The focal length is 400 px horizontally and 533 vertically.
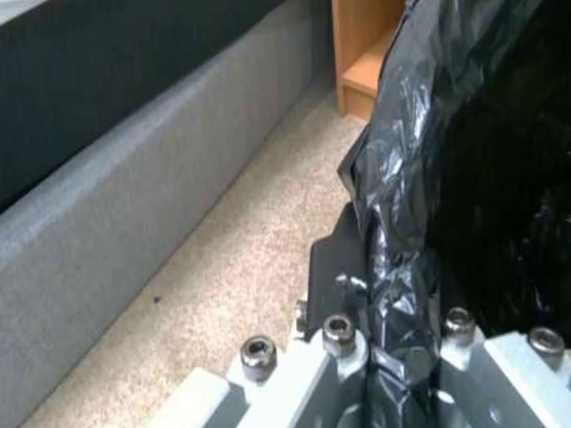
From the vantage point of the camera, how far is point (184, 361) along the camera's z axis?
0.535m

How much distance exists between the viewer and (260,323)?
0.549m

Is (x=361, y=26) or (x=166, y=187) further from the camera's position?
(x=361, y=26)

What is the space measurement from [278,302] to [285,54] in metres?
0.348

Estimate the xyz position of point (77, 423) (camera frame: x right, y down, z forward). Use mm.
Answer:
(-257, 196, 512)

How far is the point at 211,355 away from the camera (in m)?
0.534

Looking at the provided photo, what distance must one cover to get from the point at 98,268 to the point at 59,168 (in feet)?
0.352

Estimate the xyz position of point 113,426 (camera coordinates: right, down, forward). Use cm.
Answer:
(-20.9, 19.5, 50.1)

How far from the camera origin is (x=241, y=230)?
0.654 m

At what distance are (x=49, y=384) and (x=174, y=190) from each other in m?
0.245

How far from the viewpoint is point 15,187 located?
439 millimetres

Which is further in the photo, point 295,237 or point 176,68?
point 295,237

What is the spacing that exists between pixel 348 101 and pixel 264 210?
0.793 ft

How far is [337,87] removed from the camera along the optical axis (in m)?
0.760

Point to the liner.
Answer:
[411, 191]

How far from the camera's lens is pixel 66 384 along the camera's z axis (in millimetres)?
545

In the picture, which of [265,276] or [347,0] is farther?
[347,0]

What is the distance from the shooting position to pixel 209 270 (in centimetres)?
61.5
